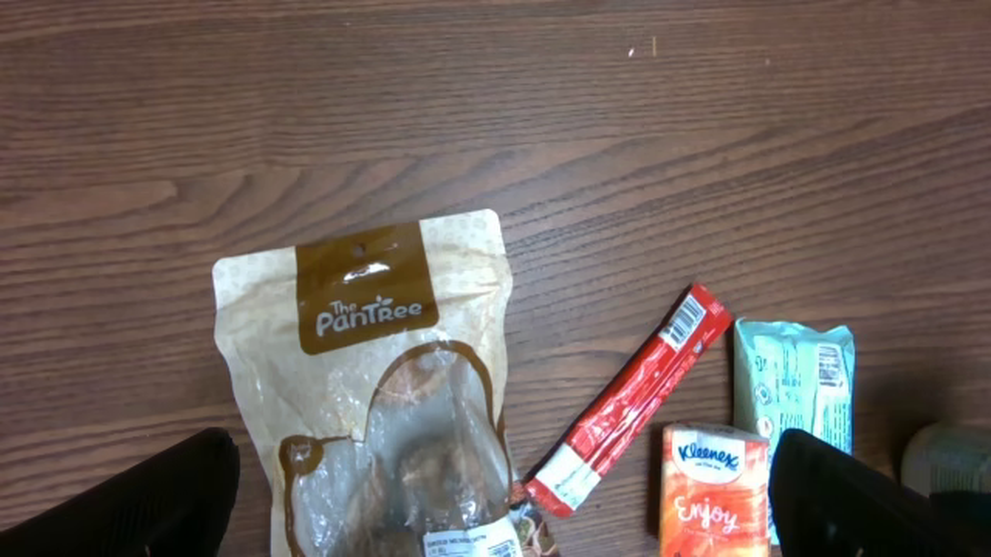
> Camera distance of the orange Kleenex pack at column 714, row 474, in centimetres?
26.7
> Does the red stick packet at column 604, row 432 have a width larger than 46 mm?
No.
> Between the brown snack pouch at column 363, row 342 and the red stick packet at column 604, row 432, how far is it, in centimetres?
14.4
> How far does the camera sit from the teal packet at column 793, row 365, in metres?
0.296
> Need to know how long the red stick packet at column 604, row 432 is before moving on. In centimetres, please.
15.7
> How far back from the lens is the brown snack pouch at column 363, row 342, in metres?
0.252
